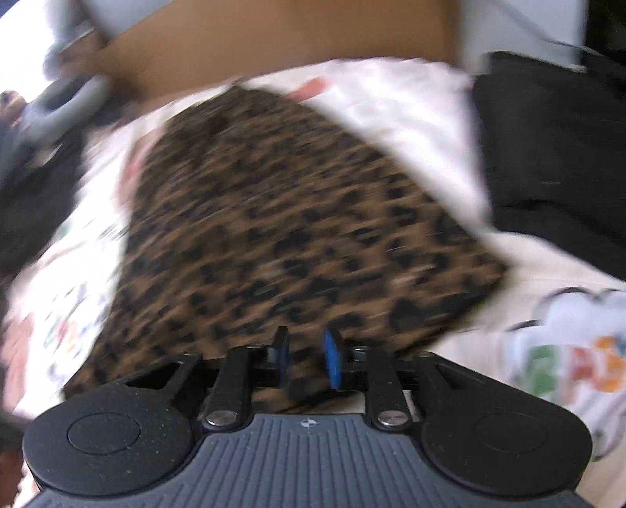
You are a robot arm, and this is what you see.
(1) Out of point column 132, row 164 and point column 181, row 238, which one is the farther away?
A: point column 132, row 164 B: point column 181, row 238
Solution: A
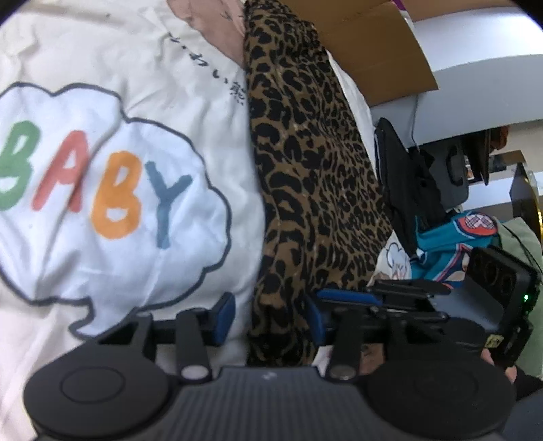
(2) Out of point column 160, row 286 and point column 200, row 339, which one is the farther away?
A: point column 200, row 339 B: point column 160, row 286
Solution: B
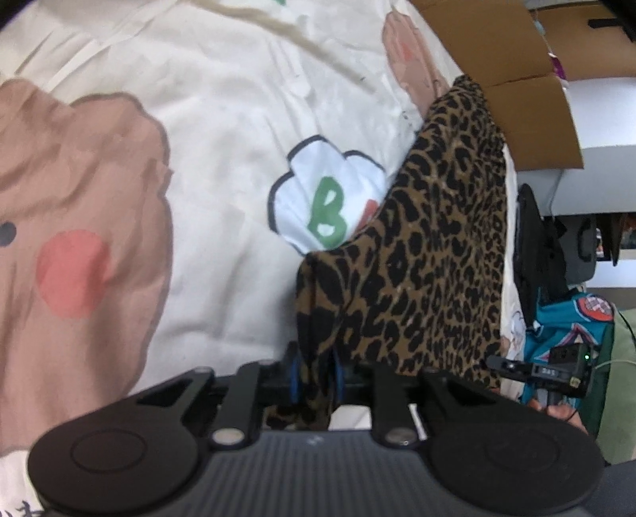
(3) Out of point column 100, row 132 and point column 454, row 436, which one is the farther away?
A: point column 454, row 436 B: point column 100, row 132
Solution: B
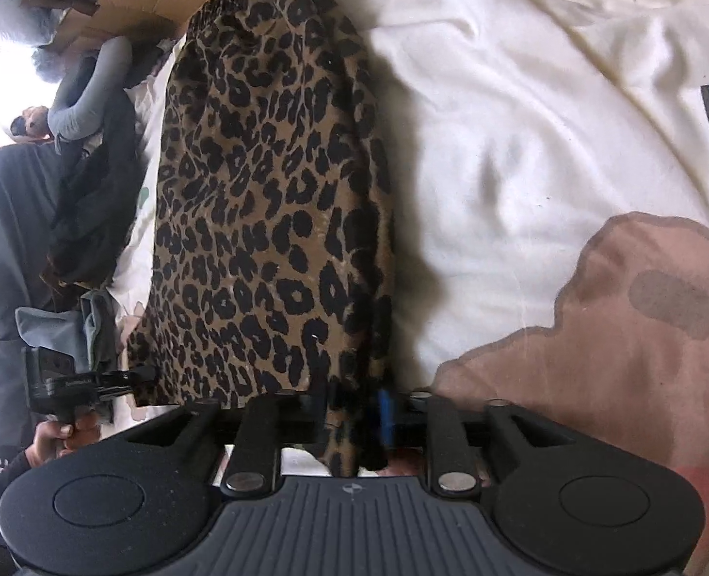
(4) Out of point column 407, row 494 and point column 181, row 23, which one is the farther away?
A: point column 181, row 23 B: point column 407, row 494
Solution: A
